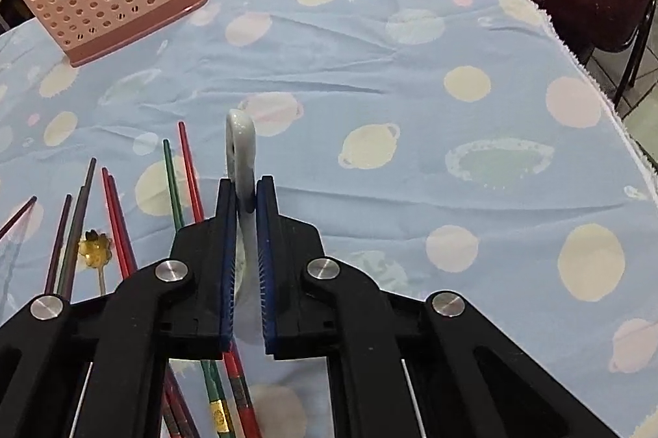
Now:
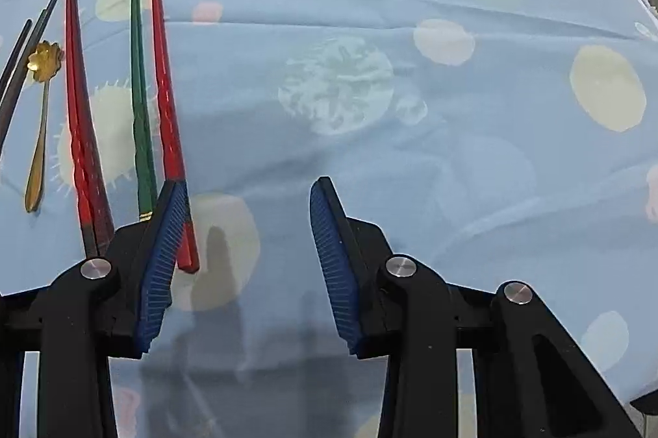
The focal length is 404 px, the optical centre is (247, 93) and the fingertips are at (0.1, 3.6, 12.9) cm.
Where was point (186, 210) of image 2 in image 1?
[248, 398]
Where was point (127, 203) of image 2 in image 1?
[197, 390]
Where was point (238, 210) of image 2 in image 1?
[289, 398]
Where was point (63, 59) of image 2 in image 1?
[113, 248]
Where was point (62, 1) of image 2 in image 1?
[99, 180]
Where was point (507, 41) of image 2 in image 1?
[507, 238]
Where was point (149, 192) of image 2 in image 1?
[215, 385]
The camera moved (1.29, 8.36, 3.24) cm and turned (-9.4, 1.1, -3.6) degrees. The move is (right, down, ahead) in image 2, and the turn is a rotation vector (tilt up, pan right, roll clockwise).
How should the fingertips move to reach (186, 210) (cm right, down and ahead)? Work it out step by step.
Same point in image 1: (248, 398)
Lens distortion: too large to triangulate
Depth ≈ 16.0 cm
Right of the camera ≈ -2.5 cm
Down from the camera ≈ 4.8 cm
Offset = (right, down, depth) - fingertips = (-2.5, 4.8, 16.0) - (0.1, 3.6, 12.9) = (-2.6, 1.2, 3.1) cm
Between the fingers? no
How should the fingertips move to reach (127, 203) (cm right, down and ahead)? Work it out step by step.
Same point in image 1: (197, 390)
Lens distortion: too large to triangulate
Depth ≈ 17.2 cm
Right of the camera ≈ -5.4 cm
Down from the camera ≈ 5.0 cm
Offset = (right, down, depth) - fingertips = (-5.4, 5.0, 17.2) - (0.1, 3.6, 12.9) = (-5.5, 1.4, 4.3) cm
Between the fingers? no
